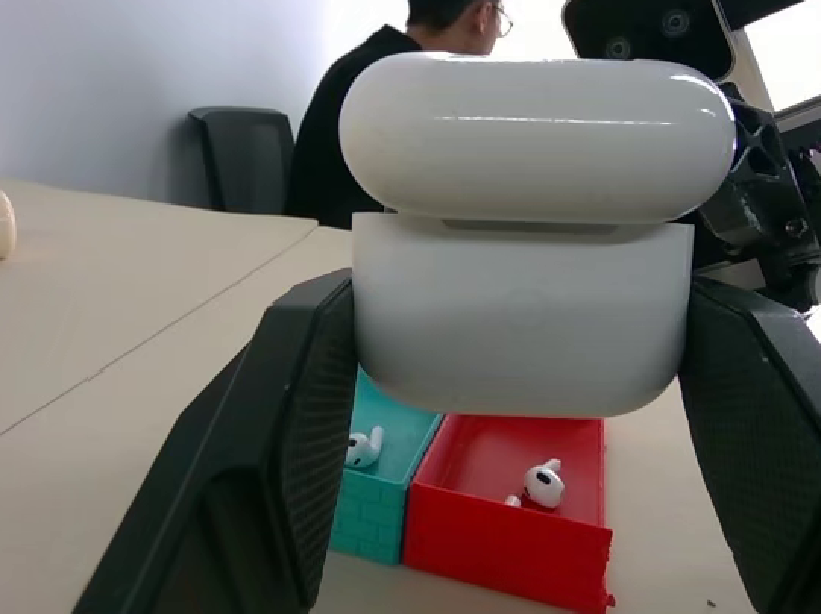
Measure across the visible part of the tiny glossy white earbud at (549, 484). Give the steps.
Actual span: about 1.9 cm
Endpoints: (524, 484), (563, 484)
Apparent span = 563 - 524 = 39 px
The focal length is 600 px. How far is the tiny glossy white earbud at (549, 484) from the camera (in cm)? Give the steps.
Depth = focal length * actual span / apparent span = 600 * 1.9 / 39 = 29.2 cm
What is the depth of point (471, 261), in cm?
8.5
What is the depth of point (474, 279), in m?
0.085
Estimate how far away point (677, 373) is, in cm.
9.2
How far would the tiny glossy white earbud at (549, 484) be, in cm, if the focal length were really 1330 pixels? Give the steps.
Depth = focal length * actual span / apparent span = 1330 * 1.9 / 39 = 64.8 cm
